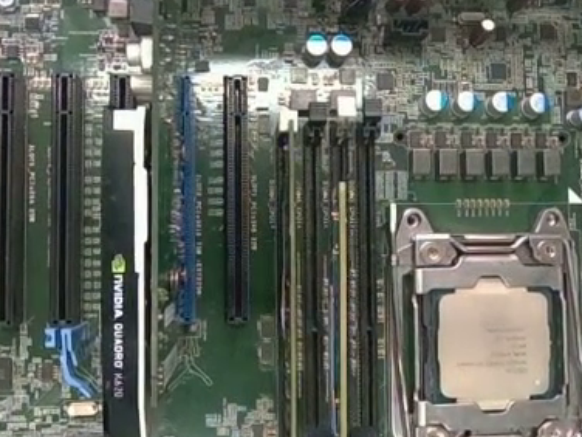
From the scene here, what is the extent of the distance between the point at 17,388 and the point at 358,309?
0.127 metres

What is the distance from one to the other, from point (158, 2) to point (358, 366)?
14.6 centimetres

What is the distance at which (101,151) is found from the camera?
0.749ft

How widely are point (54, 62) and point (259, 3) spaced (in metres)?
0.080

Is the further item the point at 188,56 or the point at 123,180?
the point at 188,56

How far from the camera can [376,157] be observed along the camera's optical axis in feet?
0.774

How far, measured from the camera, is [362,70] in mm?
238

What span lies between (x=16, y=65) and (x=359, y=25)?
0.130 m

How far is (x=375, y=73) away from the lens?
238 millimetres

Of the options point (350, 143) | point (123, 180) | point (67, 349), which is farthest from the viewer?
point (350, 143)

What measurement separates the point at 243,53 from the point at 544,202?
13.1 centimetres

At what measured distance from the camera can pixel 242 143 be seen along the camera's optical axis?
225 millimetres

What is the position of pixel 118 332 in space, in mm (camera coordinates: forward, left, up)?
(157, 44, -29)

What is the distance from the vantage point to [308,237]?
23.0 centimetres

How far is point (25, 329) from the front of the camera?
22.3 cm

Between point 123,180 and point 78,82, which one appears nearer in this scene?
point 123,180

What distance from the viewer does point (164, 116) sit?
0.168 meters

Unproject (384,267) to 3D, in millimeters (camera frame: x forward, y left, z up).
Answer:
(235, -36, -19)

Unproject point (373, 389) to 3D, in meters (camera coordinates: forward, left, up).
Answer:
(0.230, -0.031, -0.064)

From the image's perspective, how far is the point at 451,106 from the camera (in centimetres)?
23.9

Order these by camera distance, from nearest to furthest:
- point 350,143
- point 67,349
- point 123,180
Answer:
point 123,180
point 67,349
point 350,143

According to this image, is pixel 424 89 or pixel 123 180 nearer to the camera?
pixel 123 180
